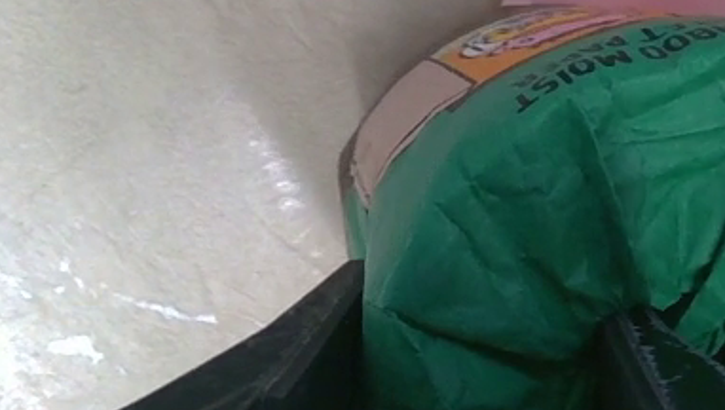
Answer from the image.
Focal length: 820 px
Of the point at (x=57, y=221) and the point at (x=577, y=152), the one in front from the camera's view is the point at (x=577, y=152).
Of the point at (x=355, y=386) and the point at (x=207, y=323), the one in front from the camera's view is the point at (x=355, y=386).
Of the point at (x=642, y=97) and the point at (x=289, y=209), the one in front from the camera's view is the point at (x=642, y=97).
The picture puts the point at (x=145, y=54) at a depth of 21.9 cm.
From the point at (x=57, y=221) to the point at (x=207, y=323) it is 5.0 cm.
